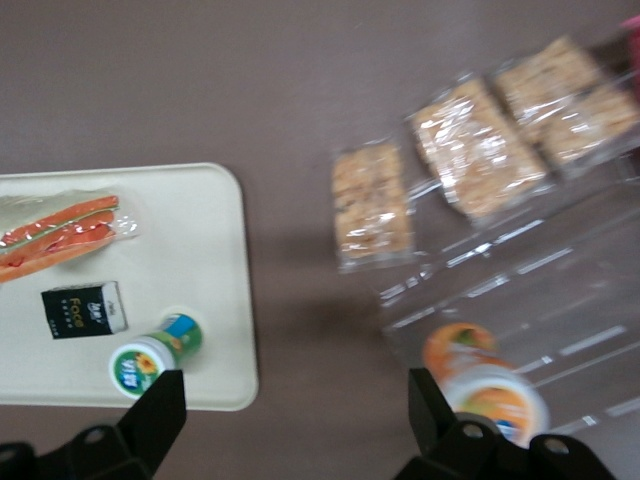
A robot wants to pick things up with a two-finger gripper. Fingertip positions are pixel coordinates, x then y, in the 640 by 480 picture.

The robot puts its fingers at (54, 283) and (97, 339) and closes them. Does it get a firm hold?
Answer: Yes

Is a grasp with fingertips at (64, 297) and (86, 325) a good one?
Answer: No

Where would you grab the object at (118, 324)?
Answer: [[61, 276], [113, 338]]

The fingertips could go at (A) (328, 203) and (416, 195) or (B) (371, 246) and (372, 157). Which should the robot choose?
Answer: A

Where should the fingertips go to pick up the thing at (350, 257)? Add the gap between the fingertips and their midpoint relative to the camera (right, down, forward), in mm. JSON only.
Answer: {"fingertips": [[324, 208], [420, 197]], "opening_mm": 86, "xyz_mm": [43, -33, 346]}

